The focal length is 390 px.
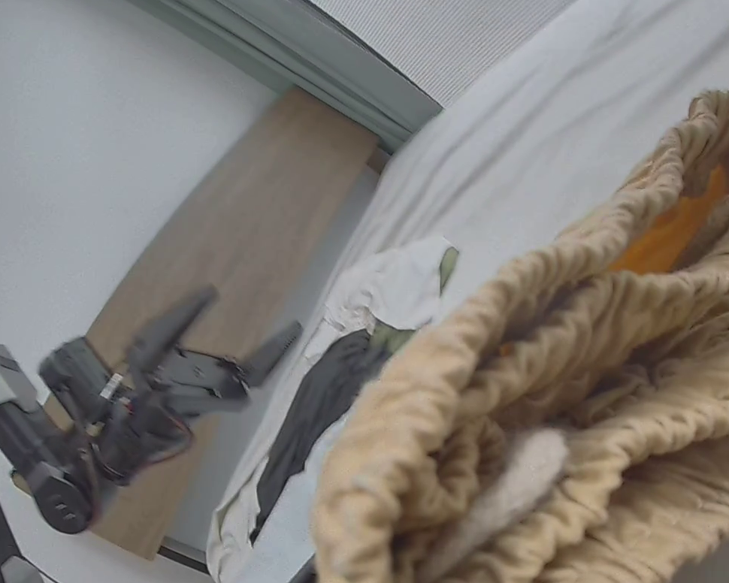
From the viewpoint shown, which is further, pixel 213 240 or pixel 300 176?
pixel 300 176

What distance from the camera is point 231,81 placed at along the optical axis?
135.0cm

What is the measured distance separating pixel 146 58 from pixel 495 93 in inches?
47.73

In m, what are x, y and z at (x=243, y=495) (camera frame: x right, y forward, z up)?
(-0.255, 0.726, -0.409)

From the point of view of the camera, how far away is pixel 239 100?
1.34 m

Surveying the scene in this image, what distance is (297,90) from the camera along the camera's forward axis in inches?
53.41

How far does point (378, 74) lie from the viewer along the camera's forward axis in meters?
1.22

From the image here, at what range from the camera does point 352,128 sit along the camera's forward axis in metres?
1.41

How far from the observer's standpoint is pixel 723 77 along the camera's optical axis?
238 mm

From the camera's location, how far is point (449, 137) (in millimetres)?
919

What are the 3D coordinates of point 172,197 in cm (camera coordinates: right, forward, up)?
(-58.8, 112.8, 28.6)

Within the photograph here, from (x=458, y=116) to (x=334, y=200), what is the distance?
0.48 meters

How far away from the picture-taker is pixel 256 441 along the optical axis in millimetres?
847

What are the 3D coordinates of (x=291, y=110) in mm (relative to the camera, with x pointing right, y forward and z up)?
(-269, 1317, 636)

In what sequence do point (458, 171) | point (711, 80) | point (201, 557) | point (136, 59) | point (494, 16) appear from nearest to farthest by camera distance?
point (711, 80) → point (458, 171) → point (201, 557) → point (494, 16) → point (136, 59)

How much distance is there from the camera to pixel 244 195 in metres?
1.15

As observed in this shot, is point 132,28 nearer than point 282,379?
No

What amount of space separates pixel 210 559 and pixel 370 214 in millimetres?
997

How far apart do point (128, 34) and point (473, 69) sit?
1.25 metres

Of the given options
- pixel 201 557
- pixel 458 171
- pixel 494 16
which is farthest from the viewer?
pixel 494 16

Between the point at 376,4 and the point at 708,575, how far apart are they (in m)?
1.50

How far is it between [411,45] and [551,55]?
69.2cm

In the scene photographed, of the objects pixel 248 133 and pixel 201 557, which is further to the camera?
pixel 248 133
